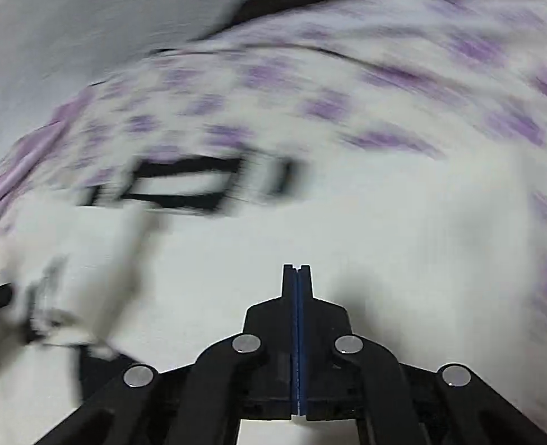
What's the spatial distance between point [313, 334] and point [203, 85] (mm)?
=> 393 millimeters.
Find the depth of point [313, 216]. Measure in mm.
=> 206 millimeters.
Less than 900 millimeters from the camera: is that where point [203, 85] is? True or false?
=> True.
